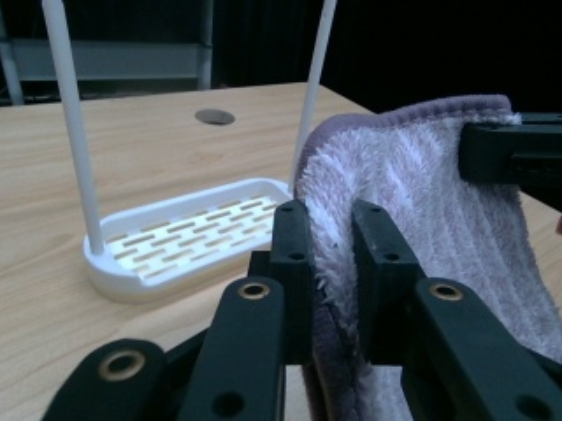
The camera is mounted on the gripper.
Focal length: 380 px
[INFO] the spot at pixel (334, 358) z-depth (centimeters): 8.2
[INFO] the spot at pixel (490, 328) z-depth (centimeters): 5.8
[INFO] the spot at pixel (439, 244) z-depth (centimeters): 14.0
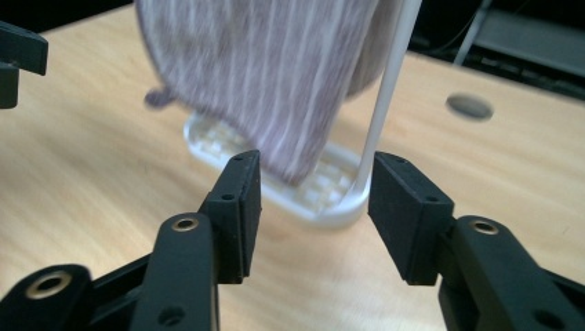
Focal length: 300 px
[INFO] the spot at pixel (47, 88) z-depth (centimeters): 33.7
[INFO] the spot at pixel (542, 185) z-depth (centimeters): 25.8
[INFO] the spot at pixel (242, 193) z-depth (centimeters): 7.8
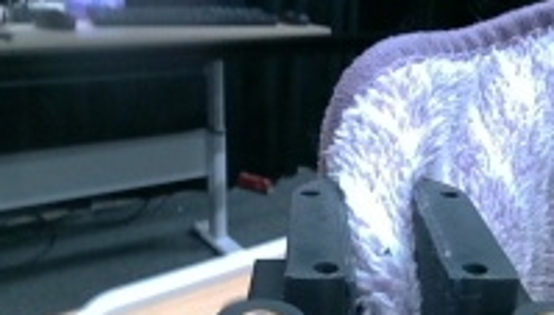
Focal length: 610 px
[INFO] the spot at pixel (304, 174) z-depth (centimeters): 265.8
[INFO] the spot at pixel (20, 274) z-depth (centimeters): 179.0
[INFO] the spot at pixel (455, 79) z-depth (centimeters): 12.3
